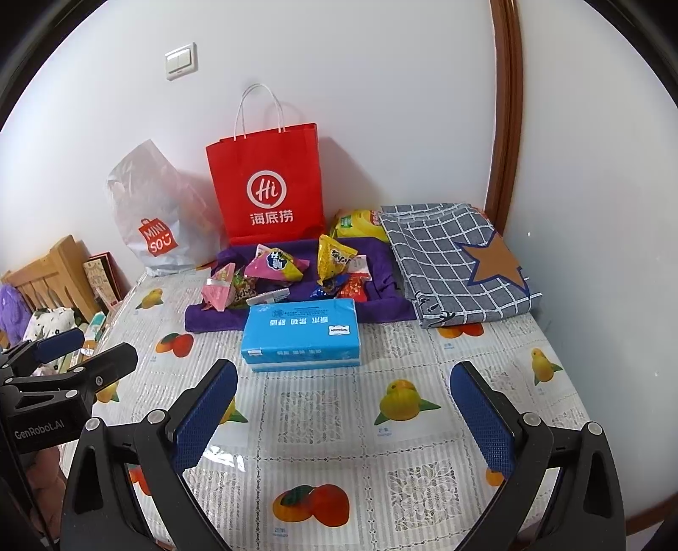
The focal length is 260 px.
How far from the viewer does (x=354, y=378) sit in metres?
0.338

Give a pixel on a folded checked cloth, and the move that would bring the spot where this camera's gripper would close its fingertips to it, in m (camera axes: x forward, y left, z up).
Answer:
(454, 262), offset (0.360, -0.218, 0.088)

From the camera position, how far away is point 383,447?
10.14 inches

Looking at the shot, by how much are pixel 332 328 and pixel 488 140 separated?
2.067 feet

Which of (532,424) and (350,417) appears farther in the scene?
(350,417)

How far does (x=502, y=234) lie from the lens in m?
0.646

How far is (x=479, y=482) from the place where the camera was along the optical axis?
0.207m

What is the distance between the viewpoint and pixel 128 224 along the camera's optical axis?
43.6 centimetres

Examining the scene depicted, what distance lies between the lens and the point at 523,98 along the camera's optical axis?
394 mm

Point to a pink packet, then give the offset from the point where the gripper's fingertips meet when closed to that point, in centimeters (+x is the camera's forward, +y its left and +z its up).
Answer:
(218, 292), offset (23.4, 19.1, 3.0)

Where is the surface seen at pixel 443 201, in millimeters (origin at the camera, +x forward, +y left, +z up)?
(645, -269, 238)

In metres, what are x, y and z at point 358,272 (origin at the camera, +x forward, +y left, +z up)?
(0.486, -0.027, 0.030)

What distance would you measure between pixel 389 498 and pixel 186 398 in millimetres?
254

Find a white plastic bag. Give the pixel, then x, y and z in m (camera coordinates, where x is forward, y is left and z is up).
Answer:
(157,220), at (0.442, 0.402, 0.146)

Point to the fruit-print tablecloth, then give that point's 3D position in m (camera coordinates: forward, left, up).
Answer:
[339, 424], at (0.284, 0.006, -0.163)

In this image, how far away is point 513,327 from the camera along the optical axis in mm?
389

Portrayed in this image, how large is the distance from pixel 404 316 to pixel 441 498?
11.08 inches

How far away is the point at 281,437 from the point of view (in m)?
0.269

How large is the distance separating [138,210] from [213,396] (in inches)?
21.63

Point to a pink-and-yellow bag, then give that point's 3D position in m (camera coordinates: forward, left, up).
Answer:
(276, 265), at (0.448, 0.120, 0.041)

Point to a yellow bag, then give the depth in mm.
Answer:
[333,258], 443 mm

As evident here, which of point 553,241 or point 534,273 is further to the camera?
point 534,273
